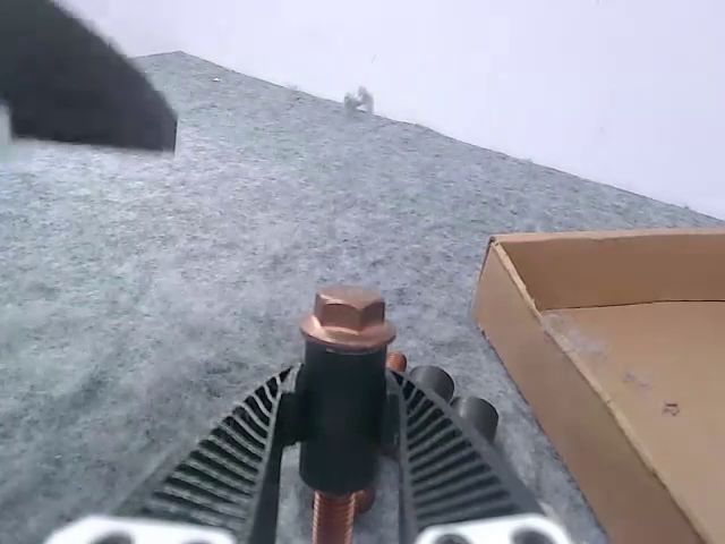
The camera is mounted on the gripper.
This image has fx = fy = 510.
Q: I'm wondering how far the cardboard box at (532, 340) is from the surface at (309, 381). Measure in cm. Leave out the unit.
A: 11.1
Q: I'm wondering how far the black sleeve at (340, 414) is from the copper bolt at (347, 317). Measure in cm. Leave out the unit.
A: 2.0
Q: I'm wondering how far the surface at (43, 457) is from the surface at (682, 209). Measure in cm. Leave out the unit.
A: 42.5
